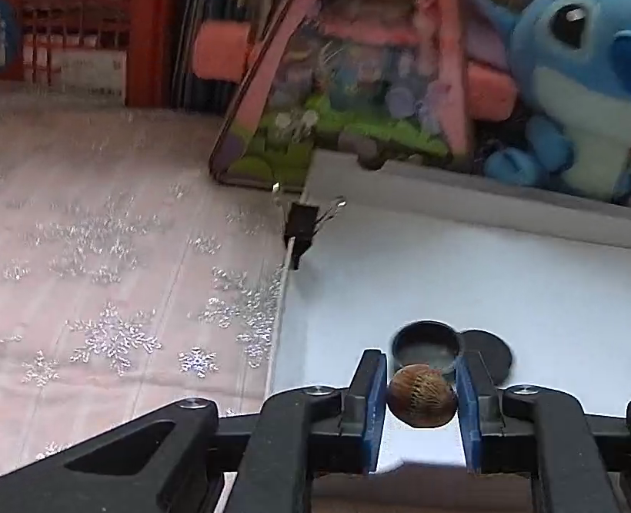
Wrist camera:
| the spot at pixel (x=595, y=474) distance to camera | 7 cm |
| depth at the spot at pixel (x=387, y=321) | 29 cm |
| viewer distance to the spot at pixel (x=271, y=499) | 7 cm |
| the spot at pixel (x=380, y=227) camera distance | 37 cm |
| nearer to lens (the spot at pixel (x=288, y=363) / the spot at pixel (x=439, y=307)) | the spot at pixel (x=288, y=363) |
